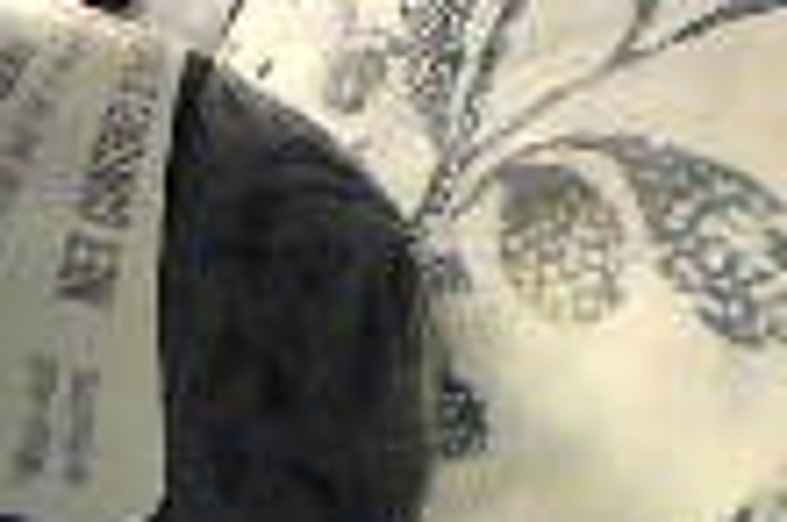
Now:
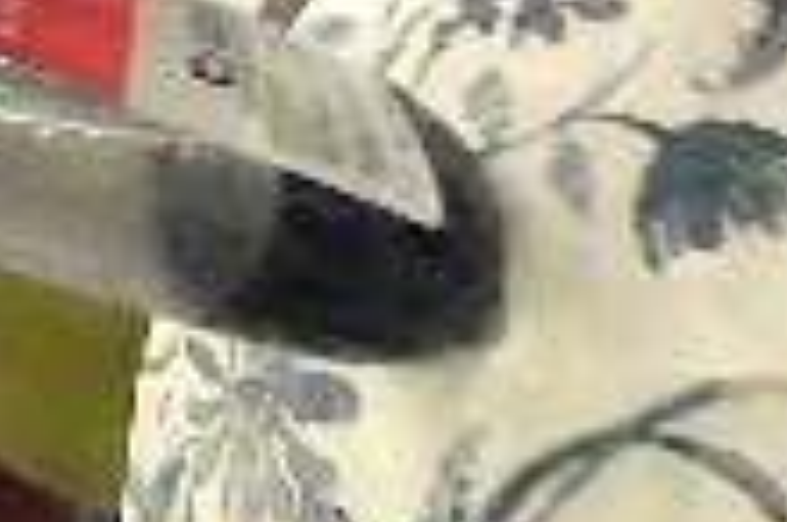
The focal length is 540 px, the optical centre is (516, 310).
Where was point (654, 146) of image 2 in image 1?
out of view
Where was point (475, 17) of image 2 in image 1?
out of view
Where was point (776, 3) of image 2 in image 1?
out of view
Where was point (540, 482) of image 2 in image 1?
out of view
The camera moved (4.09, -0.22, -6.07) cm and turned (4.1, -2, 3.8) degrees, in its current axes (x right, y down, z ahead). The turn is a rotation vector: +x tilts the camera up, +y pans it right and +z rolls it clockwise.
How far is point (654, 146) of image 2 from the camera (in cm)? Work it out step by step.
Match in image 1: out of view, so can't triangulate
Depth ≈ 10.9 cm
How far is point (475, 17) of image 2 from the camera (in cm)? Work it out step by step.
Match in image 1: out of view, so can't triangulate
Depth ≈ 14.5 cm
